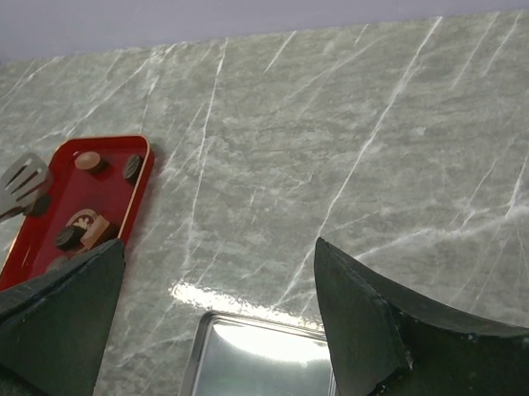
How far ahead, along the approach direction, is the red tray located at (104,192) from the gripper fingers (inches)? Just the number.

8.6

Sideways move to line up with the red tray, please. In inches, please. Just the number. Count right as positive.

-5.9

